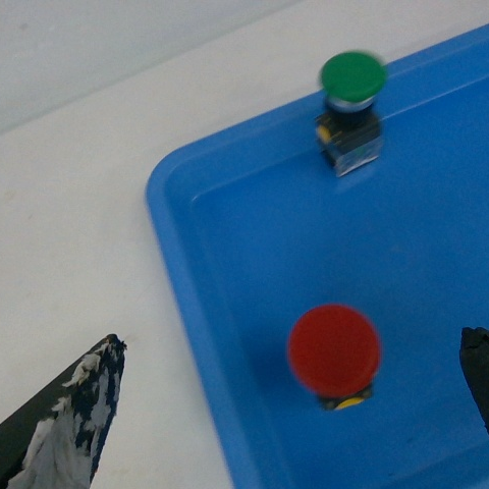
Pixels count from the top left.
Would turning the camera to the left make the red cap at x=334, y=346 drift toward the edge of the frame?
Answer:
yes
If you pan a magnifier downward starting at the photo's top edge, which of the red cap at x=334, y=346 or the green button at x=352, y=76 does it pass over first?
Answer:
the green button
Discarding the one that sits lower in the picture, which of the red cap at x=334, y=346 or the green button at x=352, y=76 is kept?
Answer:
the green button
